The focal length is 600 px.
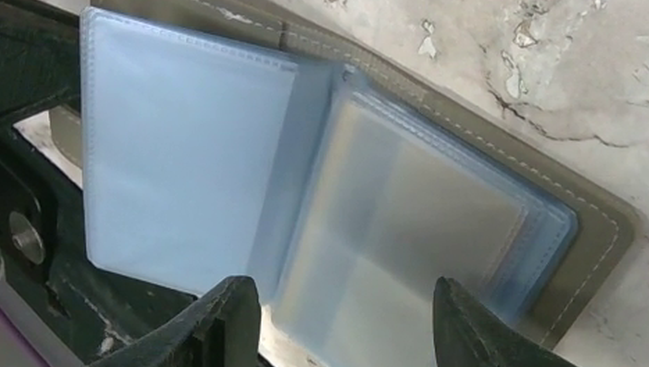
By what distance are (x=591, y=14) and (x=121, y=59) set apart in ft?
0.36

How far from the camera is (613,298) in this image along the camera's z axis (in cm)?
13.7

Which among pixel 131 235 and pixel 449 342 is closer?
pixel 449 342

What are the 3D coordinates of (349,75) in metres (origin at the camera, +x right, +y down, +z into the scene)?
(0.007, -0.028, 0.157)

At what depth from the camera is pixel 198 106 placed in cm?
15.7

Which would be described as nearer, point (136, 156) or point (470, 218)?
point (470, 218)

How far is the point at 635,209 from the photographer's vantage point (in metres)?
0.13

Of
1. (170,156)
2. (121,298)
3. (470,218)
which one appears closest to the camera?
(470,218)

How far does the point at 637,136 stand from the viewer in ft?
0.40

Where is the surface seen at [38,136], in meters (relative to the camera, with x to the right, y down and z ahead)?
(-0.135, -0.022, 0.294)

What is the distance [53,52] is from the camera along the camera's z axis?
6.48 inches

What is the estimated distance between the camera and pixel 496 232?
14.0cm

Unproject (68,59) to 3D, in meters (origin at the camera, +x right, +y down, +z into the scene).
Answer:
(-0.068, -0.033, 0.167)

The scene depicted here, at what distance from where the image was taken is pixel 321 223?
0.573 ft

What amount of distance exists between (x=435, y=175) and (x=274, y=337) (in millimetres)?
114

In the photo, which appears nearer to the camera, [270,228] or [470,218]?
[470,218]

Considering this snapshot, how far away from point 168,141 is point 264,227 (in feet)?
0.12

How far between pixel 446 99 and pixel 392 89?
1.5cm

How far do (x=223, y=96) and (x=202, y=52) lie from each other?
0.01m

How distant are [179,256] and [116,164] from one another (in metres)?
0.04

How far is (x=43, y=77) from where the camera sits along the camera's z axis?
168 mm

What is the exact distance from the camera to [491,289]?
14.6cm

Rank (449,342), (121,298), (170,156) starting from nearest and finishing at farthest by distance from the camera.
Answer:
(449,342) < (170,156) < (121,298)
